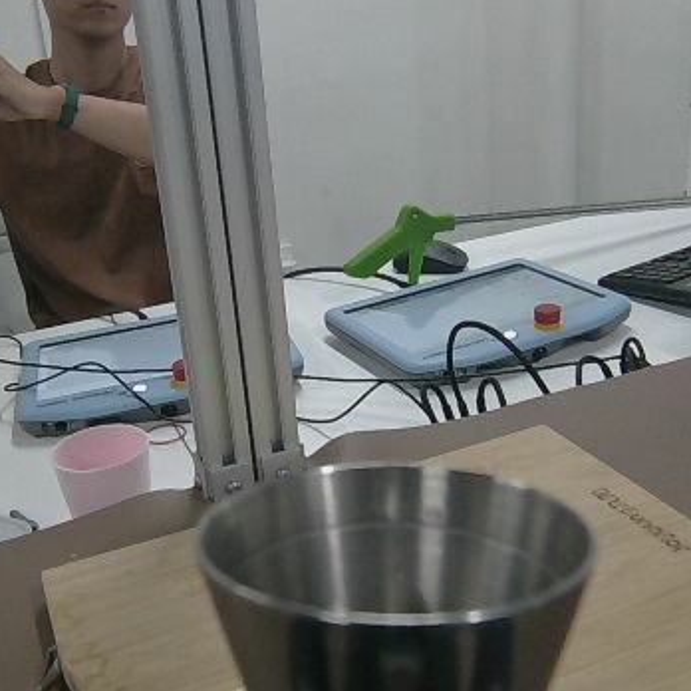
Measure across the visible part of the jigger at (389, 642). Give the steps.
Real size ≈ 6.7 cm
Endpoints: (229, 642), (562, 642)
Apparent size = 562 - 229 = 333 px
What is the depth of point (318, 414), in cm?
92.3
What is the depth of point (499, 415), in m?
0.663
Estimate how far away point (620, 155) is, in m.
2.457
